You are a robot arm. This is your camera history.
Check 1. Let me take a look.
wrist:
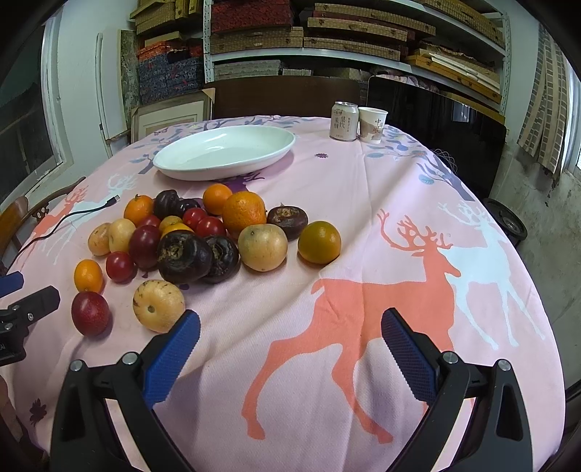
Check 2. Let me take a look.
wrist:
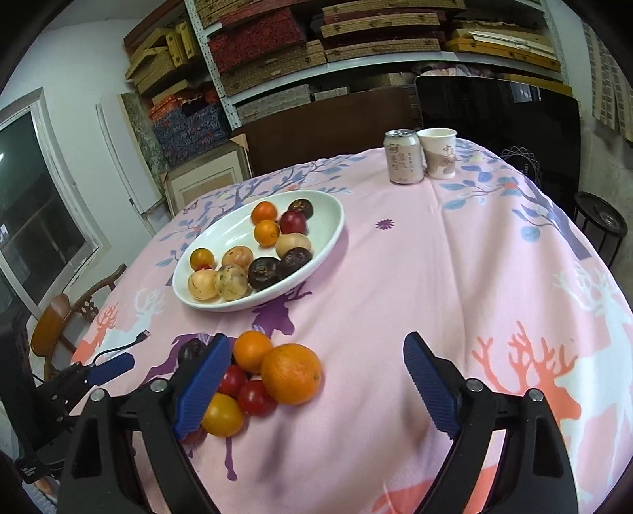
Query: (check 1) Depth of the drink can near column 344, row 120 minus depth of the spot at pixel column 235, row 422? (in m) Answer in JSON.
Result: {"answer_m": 0.334}
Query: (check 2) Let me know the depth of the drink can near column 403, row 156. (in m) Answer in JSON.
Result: {"answer_m": 0.352}
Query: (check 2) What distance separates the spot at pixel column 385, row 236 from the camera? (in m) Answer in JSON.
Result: {"answer_m": 0.296}
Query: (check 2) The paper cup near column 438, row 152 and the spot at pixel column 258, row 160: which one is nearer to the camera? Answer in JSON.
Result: {"answer": "paper cup near column 438, row 152"}
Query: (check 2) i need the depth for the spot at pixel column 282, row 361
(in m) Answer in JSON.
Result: {"answer_m": 0.161}
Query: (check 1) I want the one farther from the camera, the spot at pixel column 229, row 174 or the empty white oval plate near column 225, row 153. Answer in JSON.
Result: {"answer": "empty white oval plate near column 225, row 153"}
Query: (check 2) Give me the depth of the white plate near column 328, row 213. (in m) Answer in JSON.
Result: {"answer_m": 0.332}
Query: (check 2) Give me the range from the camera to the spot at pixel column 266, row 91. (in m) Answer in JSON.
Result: {"answer_m": 0.929}
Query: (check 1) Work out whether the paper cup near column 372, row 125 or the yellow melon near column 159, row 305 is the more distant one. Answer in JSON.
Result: {"answer": "paper cup"}
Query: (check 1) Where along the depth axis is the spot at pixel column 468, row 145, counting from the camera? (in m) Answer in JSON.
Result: {"answer_m": 0.927}
